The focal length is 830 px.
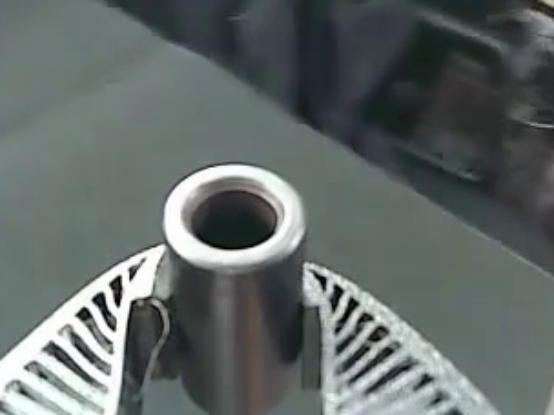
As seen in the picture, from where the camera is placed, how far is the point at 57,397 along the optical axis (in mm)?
97

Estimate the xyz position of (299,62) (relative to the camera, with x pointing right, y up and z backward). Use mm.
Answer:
(23, 145, -819)

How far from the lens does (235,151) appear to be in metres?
0.472

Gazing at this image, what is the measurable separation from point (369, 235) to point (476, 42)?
0.601 meters

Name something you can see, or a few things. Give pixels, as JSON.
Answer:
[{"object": "held sleeve", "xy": [234, 261]}]

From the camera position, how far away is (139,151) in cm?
44.2

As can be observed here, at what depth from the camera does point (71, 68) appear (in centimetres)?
47.7

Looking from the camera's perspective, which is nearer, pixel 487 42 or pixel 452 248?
pixel 452 248

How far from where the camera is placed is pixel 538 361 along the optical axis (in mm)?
432

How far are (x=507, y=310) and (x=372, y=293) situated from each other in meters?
0.081

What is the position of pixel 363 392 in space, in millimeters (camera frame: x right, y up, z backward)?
(10, -22, -102)

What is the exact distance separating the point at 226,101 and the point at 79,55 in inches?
3.67

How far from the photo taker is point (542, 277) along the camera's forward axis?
0.488 metres

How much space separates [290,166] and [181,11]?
14.52 inches

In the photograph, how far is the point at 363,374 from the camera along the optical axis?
0.345ft

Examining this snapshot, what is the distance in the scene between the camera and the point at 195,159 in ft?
1.488

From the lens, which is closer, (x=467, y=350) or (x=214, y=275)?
(x=214, y=275)
